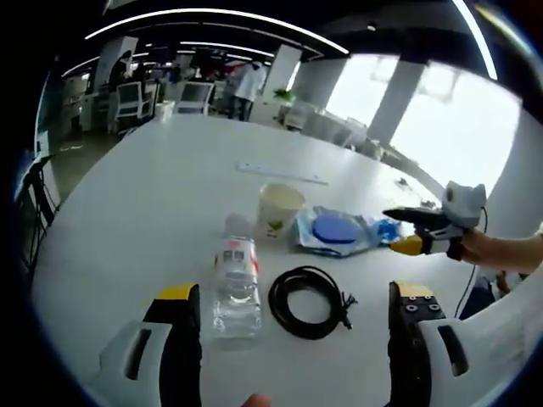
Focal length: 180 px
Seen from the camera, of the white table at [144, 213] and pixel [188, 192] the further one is pixel [188, 192].
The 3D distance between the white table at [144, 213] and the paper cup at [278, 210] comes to 241 millimetres.
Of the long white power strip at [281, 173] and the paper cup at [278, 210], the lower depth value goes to the paper cup.
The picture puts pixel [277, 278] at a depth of 240 millimetres.
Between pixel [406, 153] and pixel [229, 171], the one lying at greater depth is pixel [406, 153].
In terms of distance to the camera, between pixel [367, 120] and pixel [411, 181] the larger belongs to pixel [367, 120].
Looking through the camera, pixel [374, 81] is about 2568 millimetres away.
